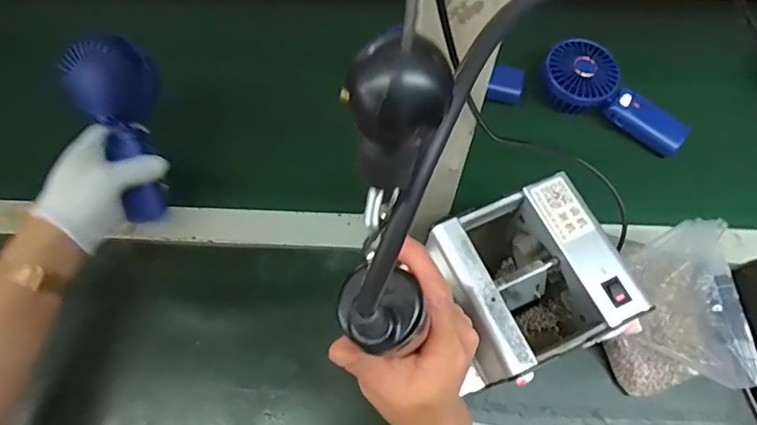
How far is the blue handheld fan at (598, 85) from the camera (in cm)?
58.6
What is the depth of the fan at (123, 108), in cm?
47.7
